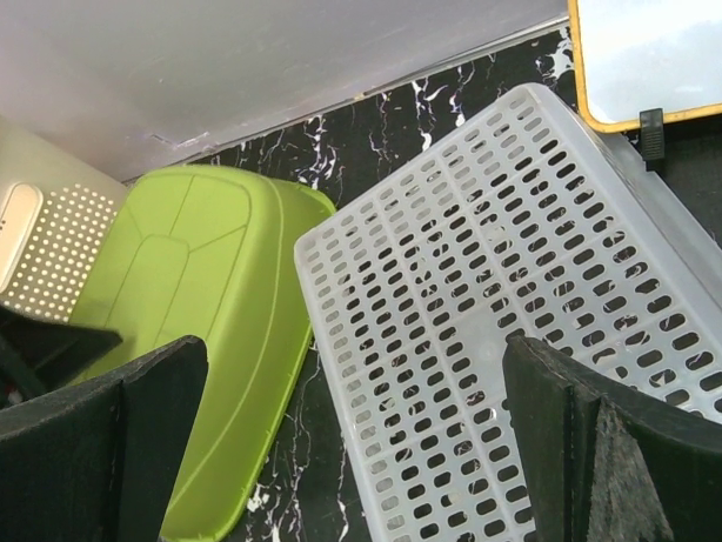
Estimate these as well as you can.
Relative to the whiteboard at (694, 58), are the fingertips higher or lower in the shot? lower
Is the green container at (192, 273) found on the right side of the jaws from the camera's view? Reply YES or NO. NO
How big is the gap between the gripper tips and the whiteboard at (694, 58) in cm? 29.6
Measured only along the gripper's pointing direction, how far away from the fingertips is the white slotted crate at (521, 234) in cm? 10.9
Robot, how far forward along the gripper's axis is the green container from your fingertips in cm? 21.0
